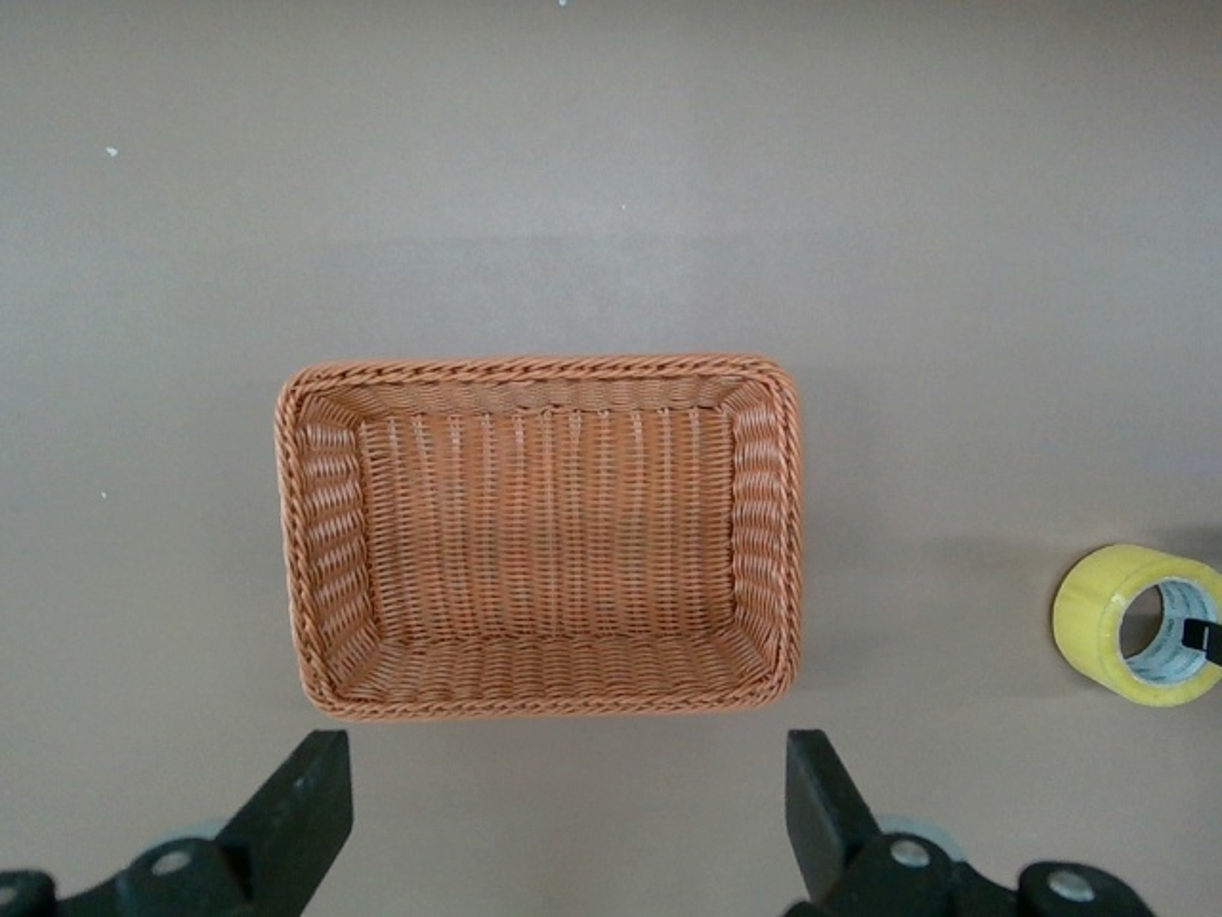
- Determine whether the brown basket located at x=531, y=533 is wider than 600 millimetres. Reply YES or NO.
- NO
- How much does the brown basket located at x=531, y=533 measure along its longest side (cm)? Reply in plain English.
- The longest measurement of the brown basket located at x=531, y=533 is around 33.7 centimetres.
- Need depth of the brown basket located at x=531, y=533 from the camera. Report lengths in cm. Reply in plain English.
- From the lens, the brown basket located at x=531, y=533 is about 54.9 centimetres away.
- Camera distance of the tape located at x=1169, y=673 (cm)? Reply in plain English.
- Measured from the camera, the tape located at x=1169, y=673 is 55.4 centimetres away.
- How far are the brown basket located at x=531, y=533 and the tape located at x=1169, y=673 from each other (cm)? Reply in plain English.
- From the brown basket located at x=531, y=533 to the tape located at x=1169, y=673 it is 49.2 centimetres.
